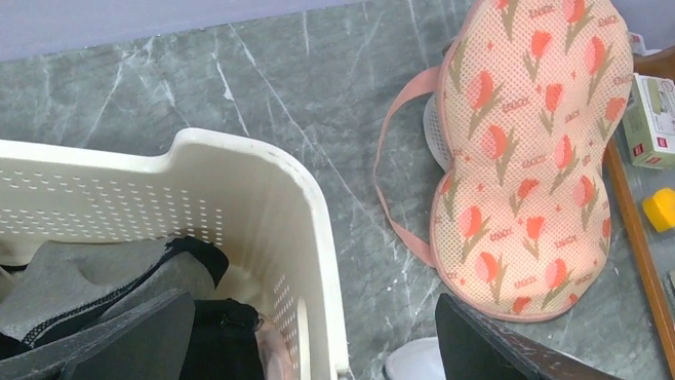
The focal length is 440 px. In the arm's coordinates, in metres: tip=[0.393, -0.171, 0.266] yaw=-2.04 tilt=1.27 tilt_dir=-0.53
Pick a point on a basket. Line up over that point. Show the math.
Basket: pixel (16, 194)
Where the gripper would land: (270, 362)
Gap right in the image ≈ -0.169 m
Gap up in the image ≈ 0.094 m
Image right, in the arm's axes = (cos(yaw), sin(yaw)) = (cos(-2.04), sin(-2.04)) = (-0.452, -0.892)
Image up, in the arm's axes = (-sin(yaw), cos(yaw)) = (0.892, -0.452)
Move = gap right × image right + gap up × image up = -0.169 × (-0.452, -0.892) + 0.094 × (0.892, -0.452) = (0.160, 0.108) m
Goal = tip + move = (0.393, -0.171) + (0.160, 0.108) = (0.553, -0.063) m
Length of the move = √(0.160² + 0.108²) = 0.193 m
Lined up before the move (within 0.02 m)? 0.193 ≥ 0.02, so no
